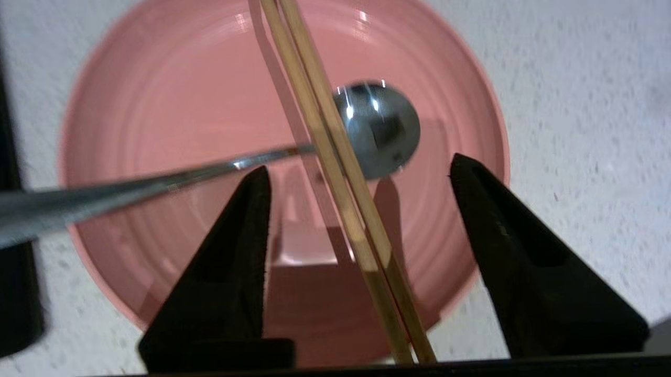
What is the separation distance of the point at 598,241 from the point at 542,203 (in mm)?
37

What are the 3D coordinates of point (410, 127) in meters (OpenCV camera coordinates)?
(0.043, -0.034, 0.176)

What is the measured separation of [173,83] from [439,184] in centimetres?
14.6

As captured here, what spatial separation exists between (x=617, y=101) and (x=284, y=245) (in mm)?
221

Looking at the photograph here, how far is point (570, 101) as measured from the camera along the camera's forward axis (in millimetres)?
206

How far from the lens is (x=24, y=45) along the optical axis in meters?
0.182

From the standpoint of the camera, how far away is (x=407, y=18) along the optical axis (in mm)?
187

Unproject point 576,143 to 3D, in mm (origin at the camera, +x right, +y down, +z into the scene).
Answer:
(147, -30, 199)

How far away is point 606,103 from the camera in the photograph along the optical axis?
208mm

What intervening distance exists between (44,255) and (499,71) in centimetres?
26.2

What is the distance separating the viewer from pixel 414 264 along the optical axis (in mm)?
164

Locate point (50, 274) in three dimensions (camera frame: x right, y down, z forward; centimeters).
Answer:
(-12.7, 3.7, 16.0)

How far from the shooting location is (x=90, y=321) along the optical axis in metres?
0.156

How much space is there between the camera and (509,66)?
20.9cm

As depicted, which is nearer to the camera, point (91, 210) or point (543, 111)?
point (91, 210)

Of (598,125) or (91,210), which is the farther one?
(598,125)

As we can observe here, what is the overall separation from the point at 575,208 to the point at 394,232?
10.8 cm

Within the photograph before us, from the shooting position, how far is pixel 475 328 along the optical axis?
167 millimetres

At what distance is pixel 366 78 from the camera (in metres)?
0.189

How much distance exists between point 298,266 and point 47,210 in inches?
4.24
